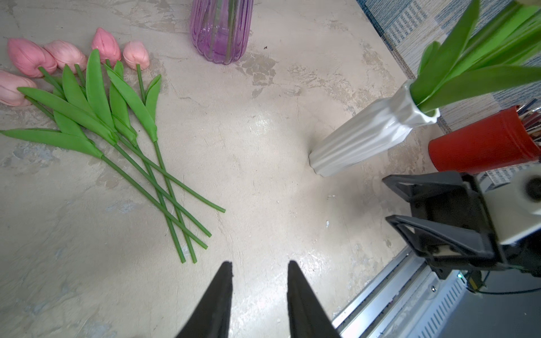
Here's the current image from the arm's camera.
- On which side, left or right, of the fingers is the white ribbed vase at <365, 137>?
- Right.
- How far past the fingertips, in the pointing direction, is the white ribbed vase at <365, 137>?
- 0.172 meters.
